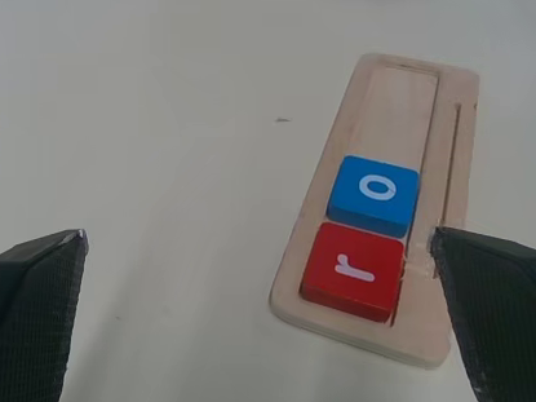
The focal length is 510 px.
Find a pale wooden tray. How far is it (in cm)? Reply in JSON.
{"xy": [406, 114], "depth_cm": 22.9}
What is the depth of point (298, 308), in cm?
16.4
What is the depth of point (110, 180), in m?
0.213
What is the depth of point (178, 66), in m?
0.269
